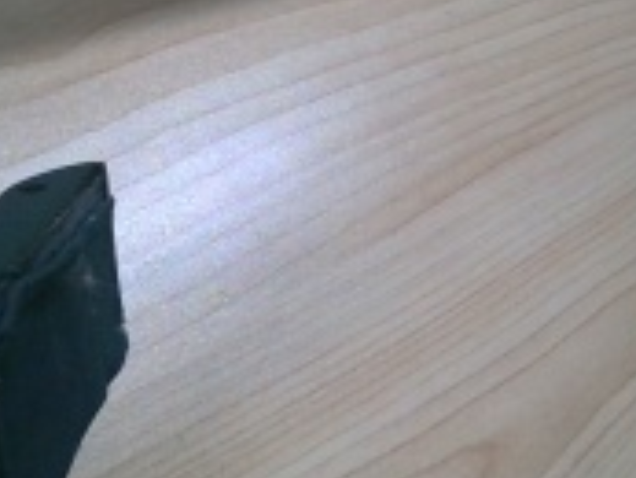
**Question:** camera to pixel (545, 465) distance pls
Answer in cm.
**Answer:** 18.4 cm.

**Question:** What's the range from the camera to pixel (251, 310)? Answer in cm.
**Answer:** 16.9 cm.

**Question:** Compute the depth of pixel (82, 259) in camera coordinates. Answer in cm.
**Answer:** 9.4 cm.

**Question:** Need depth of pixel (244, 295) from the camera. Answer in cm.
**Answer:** 17.0 cm.

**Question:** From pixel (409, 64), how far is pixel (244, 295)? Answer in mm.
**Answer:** 92 mm.

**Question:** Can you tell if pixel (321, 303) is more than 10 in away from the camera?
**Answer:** No.

